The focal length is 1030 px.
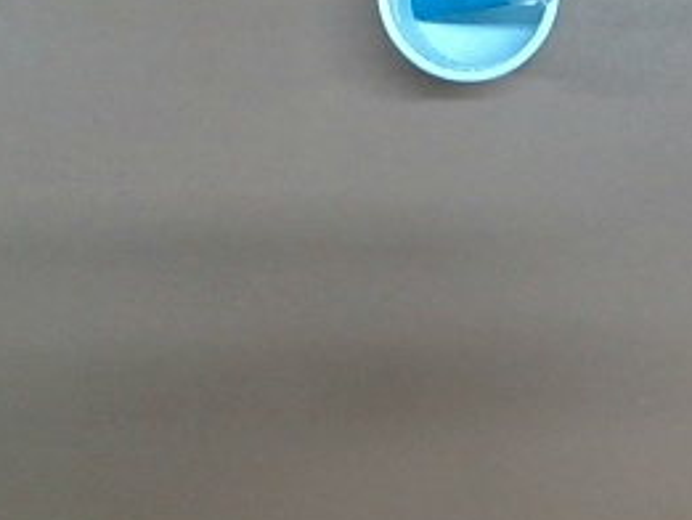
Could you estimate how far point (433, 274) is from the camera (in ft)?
2.025

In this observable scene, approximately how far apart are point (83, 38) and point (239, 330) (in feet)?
0.644

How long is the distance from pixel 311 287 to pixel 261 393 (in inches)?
2.93

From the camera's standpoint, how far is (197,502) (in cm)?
67.0

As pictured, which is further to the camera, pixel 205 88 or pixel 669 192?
pixel 205 88

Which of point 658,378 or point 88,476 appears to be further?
point 88,476

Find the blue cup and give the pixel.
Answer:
(467, 59)

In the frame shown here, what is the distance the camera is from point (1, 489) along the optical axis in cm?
69.1

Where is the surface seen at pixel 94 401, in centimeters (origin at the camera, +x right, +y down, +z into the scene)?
(-15.3, 8.7, 67.0)

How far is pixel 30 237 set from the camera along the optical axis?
65.8 centimetres

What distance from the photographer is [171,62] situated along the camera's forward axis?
24.52 inches

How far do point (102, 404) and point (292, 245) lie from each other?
0.159 meters

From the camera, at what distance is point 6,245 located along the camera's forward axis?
26.03 inches

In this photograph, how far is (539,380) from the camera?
61.7 cm

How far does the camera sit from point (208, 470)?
0.665 meters

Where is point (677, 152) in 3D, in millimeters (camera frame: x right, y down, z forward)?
(193, -63, 578)

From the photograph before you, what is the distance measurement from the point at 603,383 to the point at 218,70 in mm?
296

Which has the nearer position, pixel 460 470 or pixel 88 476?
pixel 460 470
